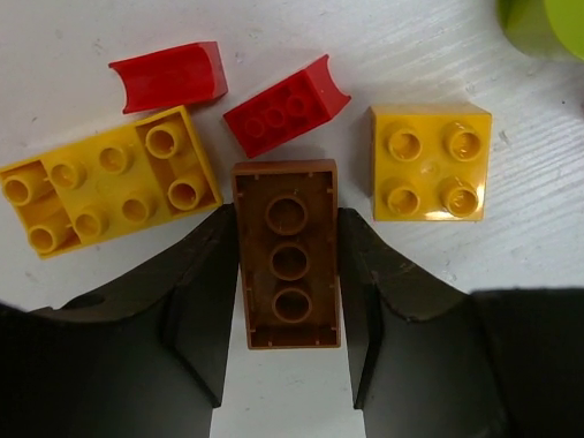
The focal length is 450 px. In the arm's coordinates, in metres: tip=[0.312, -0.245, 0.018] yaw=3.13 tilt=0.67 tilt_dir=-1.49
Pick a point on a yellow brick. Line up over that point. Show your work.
Yellow brick: pixel (431, 149)
Going straight down, the gripper lands at: (287, 216)
Offset right in the picture ≈ 0.043 m
Offset up in the picture ≈ 0.026 m
Picture right, in the arm's axes = (cos(yaw), sin(yaw)) = (cos(3.13), sin(3.13)) = (-1.000, 0.012)
Picture up, in the arm's axes = (-sin(yaw), cos(yaw)) = (-0.012, -1.000)
Move = offset right × picture right + offset up × picture up = 0.043 × (-1.000, 0.012) + 0.026 × (-0.012, -1.000) = (-0.043, -0.025) m
New position = tip + move = (0.312, -0.245) + (-0.043, -0.025) = (0.269, -0.270) m
Distance to move = √((-0.043)² + (-0.025)²) = 0.050 m
Lined up to begin with (within 0.02 m)? 0.050 ≥ 0.02, so no
